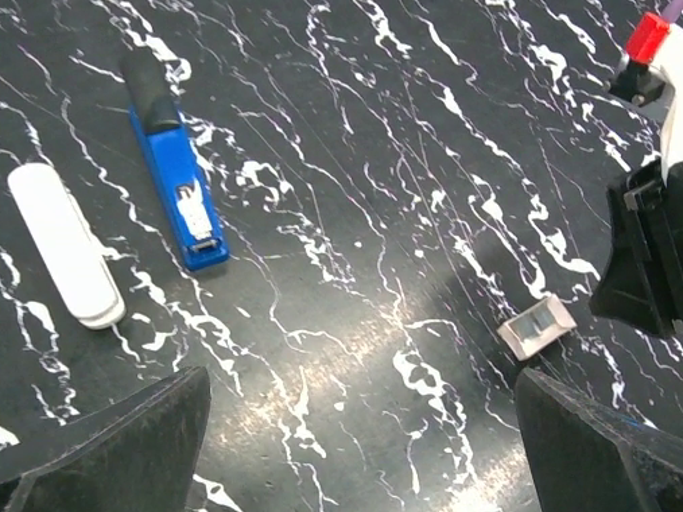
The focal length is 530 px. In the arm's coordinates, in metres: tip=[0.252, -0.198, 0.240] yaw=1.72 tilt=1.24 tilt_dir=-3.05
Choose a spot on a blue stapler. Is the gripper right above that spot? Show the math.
Blue stapler: pixel (155, 117)
Going straight down, the gripper lands at: (300, 457)
Gap right in the picture ~ -0.114 m
Gap up in the picture ~ 0.214 m
Picture right, in the arm's axes = (cos(yaw), sin(yaw)) = (cos(1.72), sin(1.72)) = (-0.149, 0.989)
Picture up, in the arm's axes = (-sin(yaw), cos(yaw)) = (-0.989, -0.149)
Move = gap right * picture right + gap up * picture up = -0.114 * (-0.149, 0.989) + 0.214 * (-0.989, -0.149) = (-0.195, -0.145) m
Target = tip + move = (0.252, -0.198) + (-0.195, -0.145) = (0.057, -0.343) m
Length of the move = sqrt((-0.195)**2 + (-0.145)**2) = 0.243 m
Lined up (within 0.02 m)? 0.243 >= 0.02, so no
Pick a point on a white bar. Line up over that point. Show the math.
White bar: pixel (57, 224)
Going straight down, the gripper lands at: (300, 457)
Gap right in the picture ~ -0.162 m
Gap up in the picture ~ 0.131 m
Picture right, in the arm's axes = (cos(yaw), sin(yaw)) = (cos(1.72), sin(1.72)) = (-0.149, 0.989)
Picture up, in the arm's axes = (-sin(yaw), cos(yaw)) = (-0.989, -0.149)
Move = gap right * picture right + gap up * picture up = -0.162 * (-0.149, 0.989) + 0.131 * (-0.989, -0.149) = (-0.105, -0.180) m
Target = tip + move = (0.252, -0.198) + (-0.105, -0.180) = (0.147, -0.378) m
Length of the move = sqrt((-0.105)**2 + (-0.180)**2) = 0.208 m
Already lined up (within 0.02 m)? 0.208 >= 0.02, so no
